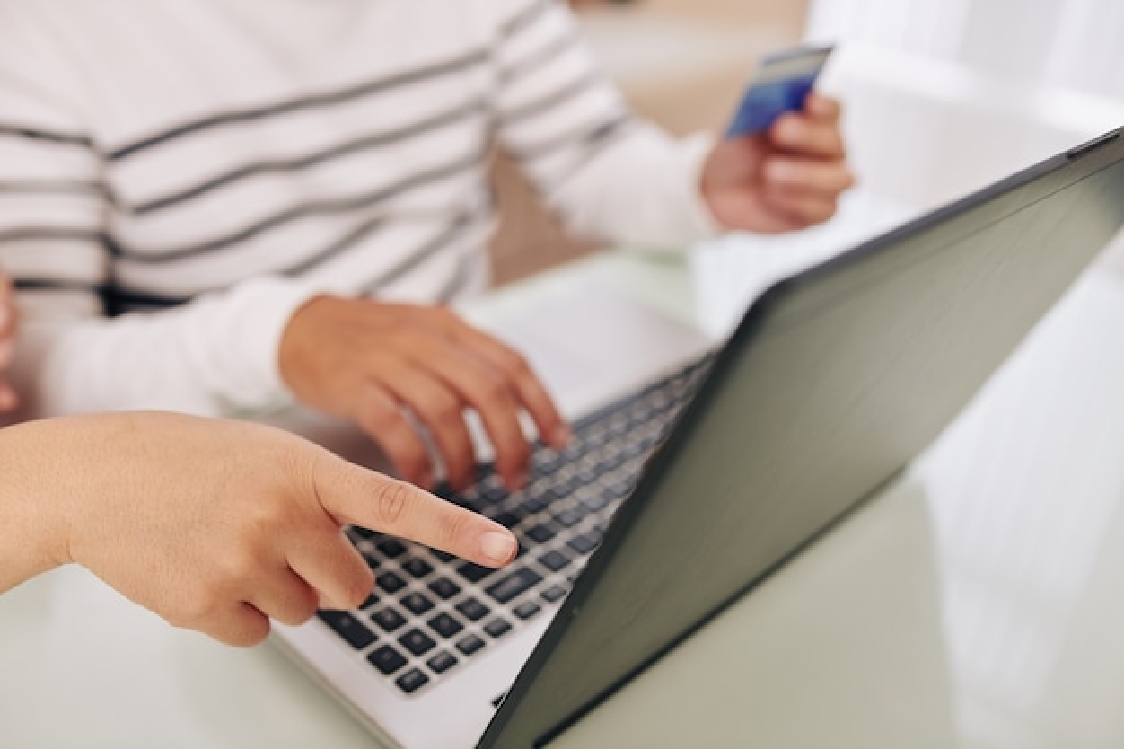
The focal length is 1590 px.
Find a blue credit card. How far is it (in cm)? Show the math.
Pixel: (778, 88)
Opposite edges: (728, 137), (830, 45)
Size in the image = sqrt((830 - 728)^2 + (137 - 45)^2) = 137 px
Actual size ≈ 7.5 cm
Distance = focal length * actual size / size in the image = 1590 * 7.5 / 137 = 87.0 cm
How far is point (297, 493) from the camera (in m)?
0.561
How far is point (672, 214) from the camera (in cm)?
102.0
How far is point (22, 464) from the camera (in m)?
0.585
